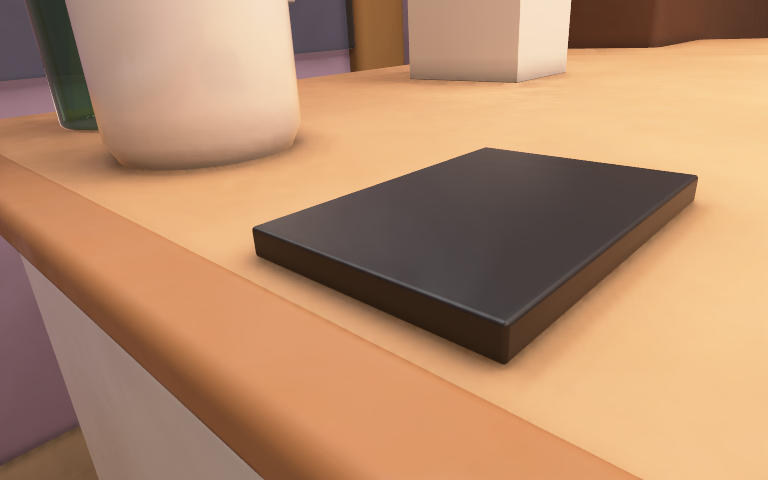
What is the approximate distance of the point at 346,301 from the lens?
0.208 metres

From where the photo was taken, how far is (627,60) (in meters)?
1.172

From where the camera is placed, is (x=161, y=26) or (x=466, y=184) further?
(x=161, y=26)

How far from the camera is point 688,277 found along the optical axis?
0.212 metres

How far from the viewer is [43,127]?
0.686 metres

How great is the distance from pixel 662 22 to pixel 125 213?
1646 millimetres

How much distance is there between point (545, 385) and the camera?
0.154 metres

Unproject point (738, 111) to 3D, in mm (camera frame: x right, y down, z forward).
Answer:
(368, -133, 538)

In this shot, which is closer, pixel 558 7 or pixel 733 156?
pixel 733 156

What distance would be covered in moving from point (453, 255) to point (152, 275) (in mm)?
125

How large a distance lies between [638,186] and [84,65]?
0.417 metres

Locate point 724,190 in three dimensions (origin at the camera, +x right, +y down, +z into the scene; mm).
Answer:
(203, -30, 309)

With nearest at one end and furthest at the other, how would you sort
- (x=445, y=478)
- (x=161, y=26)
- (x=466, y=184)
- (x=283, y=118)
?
(x=445, y=478) → (x=466, y=184) → (x=161, y=26) → (x=283, y=118)

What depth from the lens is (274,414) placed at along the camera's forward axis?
5.35 inches

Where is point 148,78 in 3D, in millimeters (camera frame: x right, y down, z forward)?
(-178, -122, 391)

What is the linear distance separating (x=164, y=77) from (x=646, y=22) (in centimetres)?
155.0

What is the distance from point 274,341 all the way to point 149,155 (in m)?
0.313

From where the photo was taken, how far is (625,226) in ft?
0.733

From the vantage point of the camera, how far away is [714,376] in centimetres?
15.4

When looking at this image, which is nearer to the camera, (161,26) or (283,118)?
(161,26)

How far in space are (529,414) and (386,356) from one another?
0.043 m

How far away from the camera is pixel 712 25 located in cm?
186.5

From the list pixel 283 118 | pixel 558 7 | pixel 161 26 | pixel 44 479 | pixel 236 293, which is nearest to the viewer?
pixel 236 293
